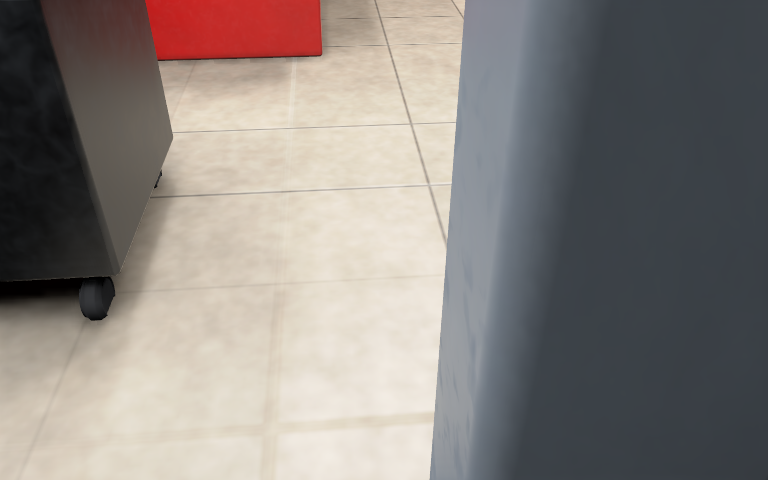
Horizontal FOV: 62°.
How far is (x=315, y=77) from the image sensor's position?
275.9 cm

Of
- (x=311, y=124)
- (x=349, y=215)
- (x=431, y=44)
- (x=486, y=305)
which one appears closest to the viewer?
(x=486, y=305)

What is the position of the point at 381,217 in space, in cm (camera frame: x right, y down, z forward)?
(-0.7, -6.6, 186.3)

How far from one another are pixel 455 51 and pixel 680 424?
9.539 feet

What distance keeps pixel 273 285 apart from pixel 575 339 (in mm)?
1387

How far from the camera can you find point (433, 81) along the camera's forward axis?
107.35 inches

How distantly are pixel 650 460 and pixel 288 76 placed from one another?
2635 mm

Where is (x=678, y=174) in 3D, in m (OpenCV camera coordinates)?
(0.104, -0.023, 0.226)

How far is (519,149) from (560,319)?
7.7cm

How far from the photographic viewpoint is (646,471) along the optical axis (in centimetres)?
33.1

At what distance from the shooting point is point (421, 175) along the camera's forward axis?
206.5 cm

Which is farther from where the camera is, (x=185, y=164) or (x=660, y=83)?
(x=185, y=164)

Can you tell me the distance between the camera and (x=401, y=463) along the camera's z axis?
1.185 m

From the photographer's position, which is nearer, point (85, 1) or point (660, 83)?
point (660, 83)

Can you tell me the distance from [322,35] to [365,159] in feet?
4.396

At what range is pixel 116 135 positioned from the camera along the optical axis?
4.781ft

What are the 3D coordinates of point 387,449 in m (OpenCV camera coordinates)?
(0.007, 0.397, 1.210)

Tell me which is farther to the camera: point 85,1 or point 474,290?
point 85,1

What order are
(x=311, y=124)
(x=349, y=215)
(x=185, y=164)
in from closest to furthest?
(x=349, y=215), (x=185, y=164), (x=311, y=124)

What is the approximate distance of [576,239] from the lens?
238 mm

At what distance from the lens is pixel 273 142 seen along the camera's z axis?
225.3cm

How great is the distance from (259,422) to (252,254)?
56.5cm

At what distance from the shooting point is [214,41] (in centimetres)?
287.7
